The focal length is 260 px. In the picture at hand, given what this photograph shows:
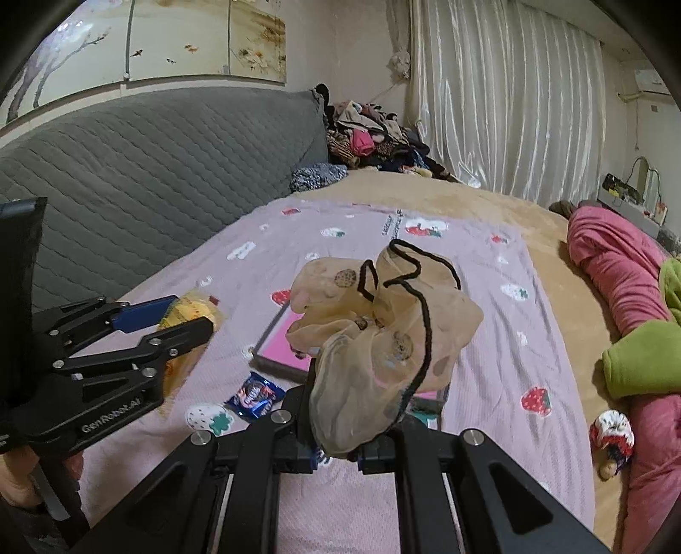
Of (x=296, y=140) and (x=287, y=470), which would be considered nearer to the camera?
(x=287, y=470)

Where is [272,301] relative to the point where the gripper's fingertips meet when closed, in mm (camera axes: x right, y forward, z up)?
(-139, 405, 28)

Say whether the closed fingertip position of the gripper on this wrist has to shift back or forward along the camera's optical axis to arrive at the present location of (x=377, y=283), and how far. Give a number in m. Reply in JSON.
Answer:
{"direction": "back", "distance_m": 0.029}

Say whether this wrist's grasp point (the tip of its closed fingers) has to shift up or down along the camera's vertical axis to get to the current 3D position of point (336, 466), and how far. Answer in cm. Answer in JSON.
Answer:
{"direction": "down", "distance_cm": 16.9}

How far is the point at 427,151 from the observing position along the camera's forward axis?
6.240ft

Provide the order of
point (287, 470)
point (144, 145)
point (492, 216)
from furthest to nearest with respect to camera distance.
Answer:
point (492, 216), point (144, 145), point (287, 470)

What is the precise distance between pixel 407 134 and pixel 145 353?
253.3 centimetres

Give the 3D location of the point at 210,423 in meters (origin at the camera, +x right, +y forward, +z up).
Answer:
(-0.183, 0.311, -0.180)

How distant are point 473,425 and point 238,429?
32.6 cm

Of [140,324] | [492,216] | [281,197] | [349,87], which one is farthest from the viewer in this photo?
[349,87]

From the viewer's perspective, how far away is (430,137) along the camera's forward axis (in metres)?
2.00

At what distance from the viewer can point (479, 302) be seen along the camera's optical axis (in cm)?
49.7

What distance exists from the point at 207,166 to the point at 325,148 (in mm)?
1057

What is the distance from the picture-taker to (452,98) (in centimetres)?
167.9

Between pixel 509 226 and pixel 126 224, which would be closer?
pixel 126 224

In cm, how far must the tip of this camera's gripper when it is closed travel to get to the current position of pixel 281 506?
23.5

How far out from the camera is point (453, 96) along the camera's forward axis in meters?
1.67

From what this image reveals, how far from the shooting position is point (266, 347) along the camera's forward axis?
43.1 cm

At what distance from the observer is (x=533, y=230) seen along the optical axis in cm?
85.4

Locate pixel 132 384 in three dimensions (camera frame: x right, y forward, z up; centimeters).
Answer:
(-9.1, 8.4, -3.8)

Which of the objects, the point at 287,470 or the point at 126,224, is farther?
the point at 126,224

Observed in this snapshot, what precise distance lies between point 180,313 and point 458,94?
2.65 meters

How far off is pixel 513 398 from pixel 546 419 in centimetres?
7.3

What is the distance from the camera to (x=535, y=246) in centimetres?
72.8

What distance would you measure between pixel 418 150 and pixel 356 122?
1.814 ft

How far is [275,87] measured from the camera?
126.8 centimetres

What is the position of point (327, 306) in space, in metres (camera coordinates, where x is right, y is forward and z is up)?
(-0.004, 0.104, -0.003)
